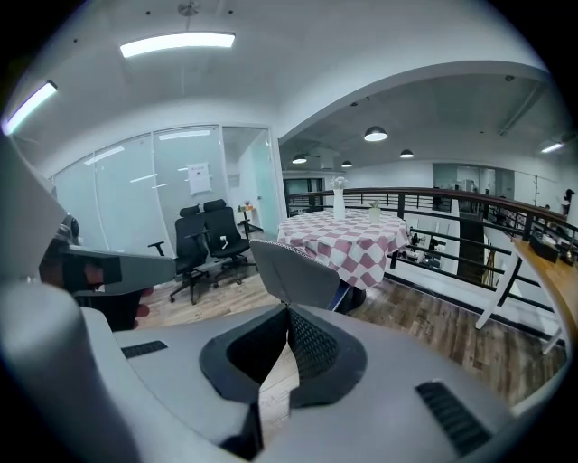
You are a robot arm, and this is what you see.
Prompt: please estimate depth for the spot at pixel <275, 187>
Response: 2.63 m.

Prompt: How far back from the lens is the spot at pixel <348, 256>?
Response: 0.64 m.

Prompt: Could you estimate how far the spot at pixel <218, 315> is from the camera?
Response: 1.16 m.

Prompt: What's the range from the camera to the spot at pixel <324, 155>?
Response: 5.20 m.

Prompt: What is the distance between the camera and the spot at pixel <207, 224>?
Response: 1.79 m.

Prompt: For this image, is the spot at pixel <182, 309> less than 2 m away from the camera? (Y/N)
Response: Y.

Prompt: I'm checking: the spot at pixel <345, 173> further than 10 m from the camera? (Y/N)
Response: N.

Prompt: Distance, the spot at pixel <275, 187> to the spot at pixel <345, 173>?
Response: 5.61 m.

